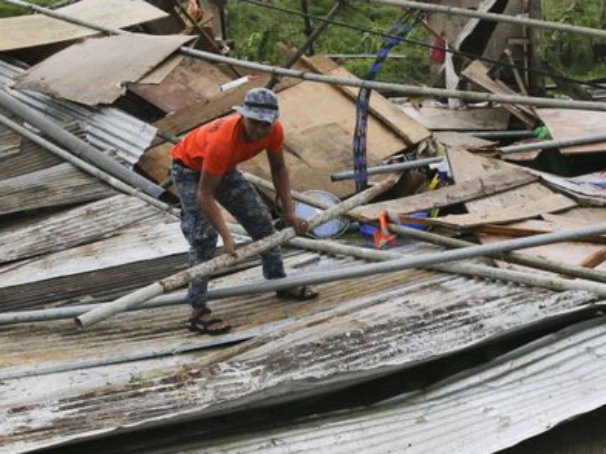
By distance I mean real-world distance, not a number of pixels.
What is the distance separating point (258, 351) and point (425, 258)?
965 mm

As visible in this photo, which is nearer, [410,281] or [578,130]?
[410,281]

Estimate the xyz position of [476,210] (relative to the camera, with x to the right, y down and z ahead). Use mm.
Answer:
(1289, -123, 7097)

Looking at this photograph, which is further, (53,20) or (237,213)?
(53,20)

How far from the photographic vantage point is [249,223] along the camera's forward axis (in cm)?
589

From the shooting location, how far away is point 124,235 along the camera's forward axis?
266 inches

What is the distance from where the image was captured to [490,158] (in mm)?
8219

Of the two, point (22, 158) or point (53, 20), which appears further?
point (53, 20)

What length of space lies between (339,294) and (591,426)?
176 cm

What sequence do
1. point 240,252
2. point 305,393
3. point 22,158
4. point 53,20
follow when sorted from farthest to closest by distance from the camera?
point 53,20
point 22,158
point 240,252
point 305,393

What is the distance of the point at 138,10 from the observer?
393 inches

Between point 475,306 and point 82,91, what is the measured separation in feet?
14.9

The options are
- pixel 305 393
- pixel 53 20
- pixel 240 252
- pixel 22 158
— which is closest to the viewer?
pixel 305 393

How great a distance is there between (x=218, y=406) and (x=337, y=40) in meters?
14.9

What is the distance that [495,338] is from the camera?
4.69 m

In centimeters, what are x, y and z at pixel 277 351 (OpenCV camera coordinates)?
(-12, 62, 488)

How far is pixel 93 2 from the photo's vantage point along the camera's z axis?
34.0 ft

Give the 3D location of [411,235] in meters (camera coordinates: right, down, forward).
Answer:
(0.73, 0.05, 6.45)

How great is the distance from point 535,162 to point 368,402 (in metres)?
4.36

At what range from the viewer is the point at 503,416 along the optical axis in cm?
425

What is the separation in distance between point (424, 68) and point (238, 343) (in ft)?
33.2

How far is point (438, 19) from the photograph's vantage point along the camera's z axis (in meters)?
12.0

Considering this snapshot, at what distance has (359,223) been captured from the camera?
22.9 feet
